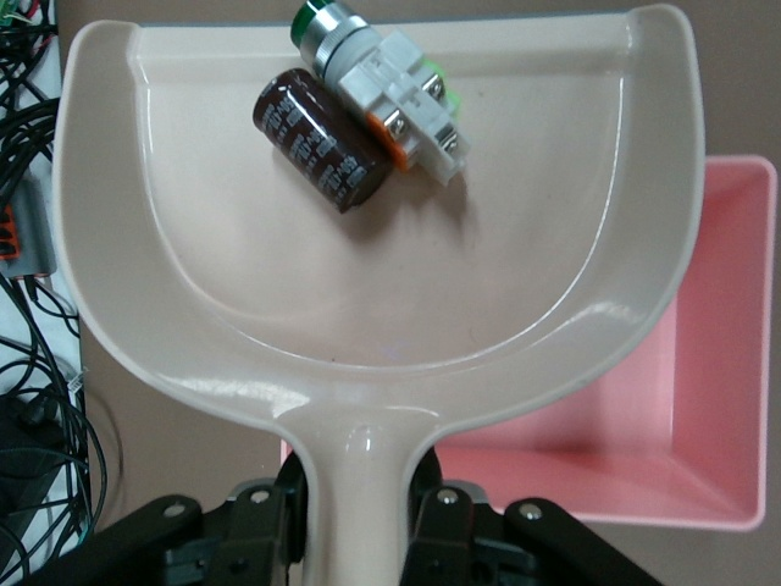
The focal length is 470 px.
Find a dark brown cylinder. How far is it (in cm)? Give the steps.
Pixel: (320, 137)
Edge pixels: (267, 84), (373, 191)
Span in pixels = sqrt((373 - 267)^2 + (191 - 84)^2) = 151 px
True span ≈ 6.0 cm
Depth = focal length * true span / span in pixels = 470 * 6.0 / 151 = 18.7 cm
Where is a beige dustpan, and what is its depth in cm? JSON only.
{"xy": [403, 287], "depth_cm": 19.9}
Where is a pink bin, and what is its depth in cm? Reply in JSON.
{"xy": [690, 368], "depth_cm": 37.2}
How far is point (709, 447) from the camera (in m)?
0.344
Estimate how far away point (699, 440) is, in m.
0.356
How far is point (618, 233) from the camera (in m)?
0.186
